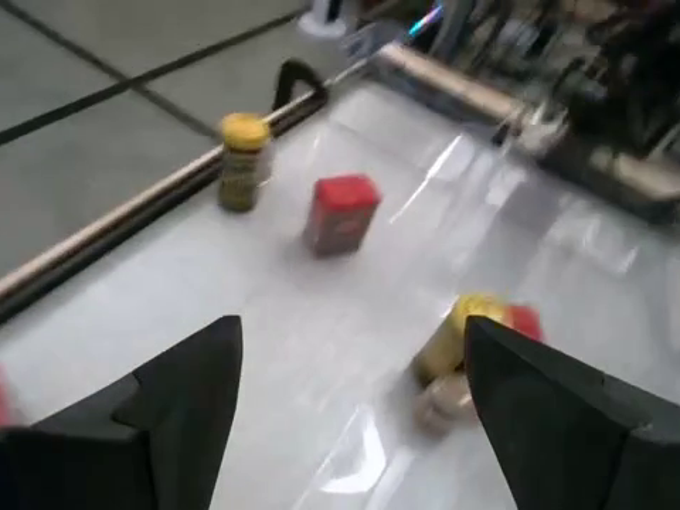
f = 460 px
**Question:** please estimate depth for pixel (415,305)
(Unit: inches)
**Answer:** 20 in.

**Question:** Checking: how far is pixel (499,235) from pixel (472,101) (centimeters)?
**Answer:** 33 cm.

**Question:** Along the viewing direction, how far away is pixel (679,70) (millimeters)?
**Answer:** 510 mm.

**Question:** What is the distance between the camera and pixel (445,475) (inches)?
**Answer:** 16 in.

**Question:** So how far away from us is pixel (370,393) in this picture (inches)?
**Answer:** 17 in.

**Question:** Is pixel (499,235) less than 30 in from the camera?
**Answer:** Yes.

